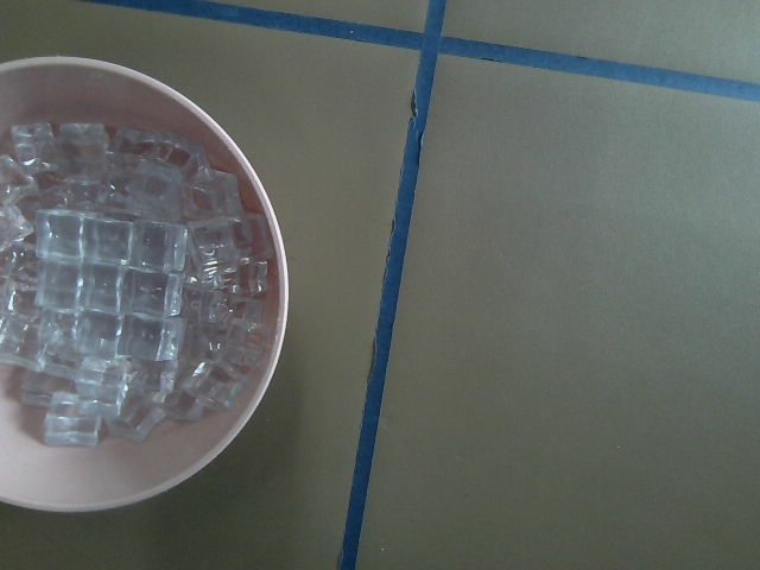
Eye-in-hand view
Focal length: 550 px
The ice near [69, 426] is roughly 28 mm across.
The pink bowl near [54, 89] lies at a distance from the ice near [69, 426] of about 170 mm.
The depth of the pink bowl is 258 mm.
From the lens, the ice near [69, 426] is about 289 mm away.
